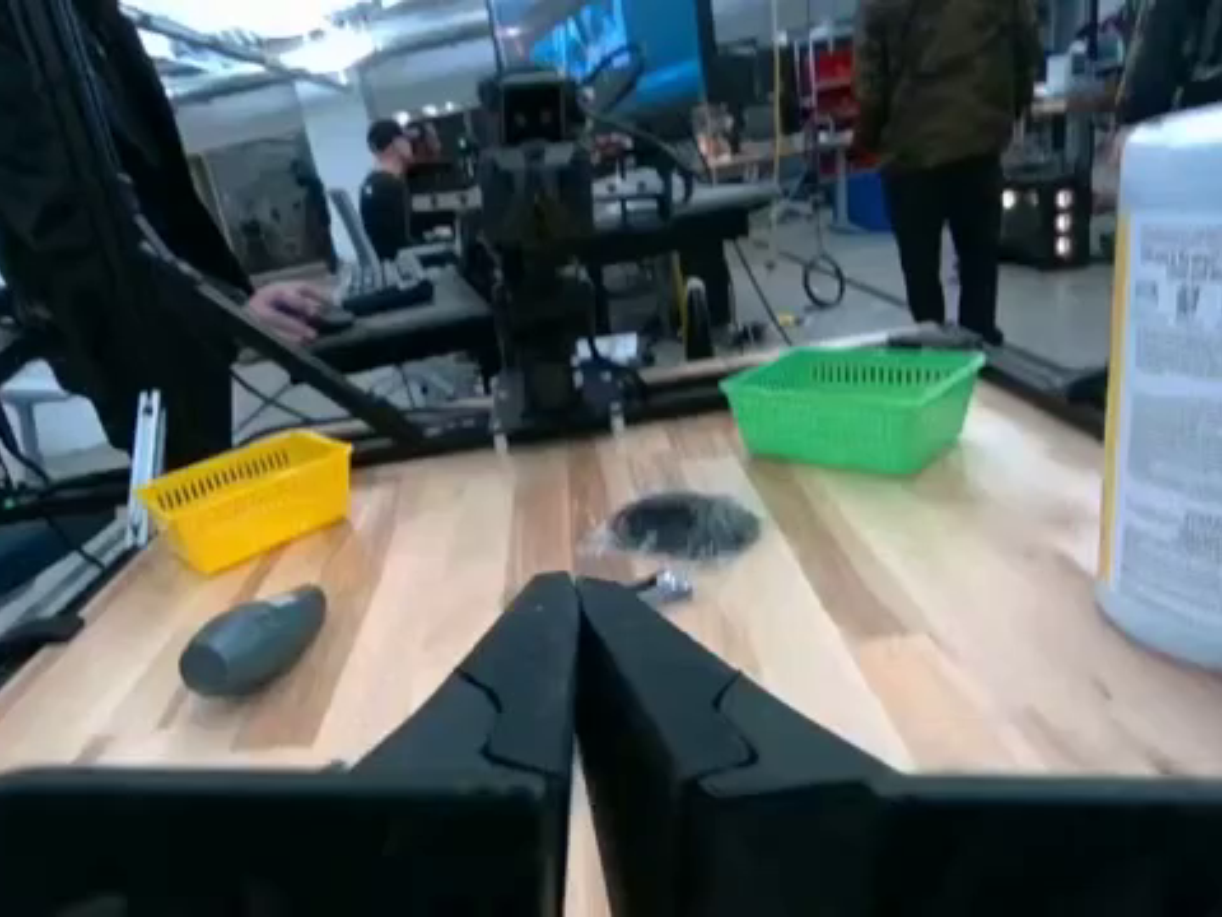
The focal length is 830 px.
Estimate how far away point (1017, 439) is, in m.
0.579
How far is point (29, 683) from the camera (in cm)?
51.3
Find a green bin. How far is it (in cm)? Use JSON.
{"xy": [841, 408], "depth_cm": 55.8}
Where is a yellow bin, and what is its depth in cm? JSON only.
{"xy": [258, 495], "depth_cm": 61.9}
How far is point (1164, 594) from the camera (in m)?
0.339
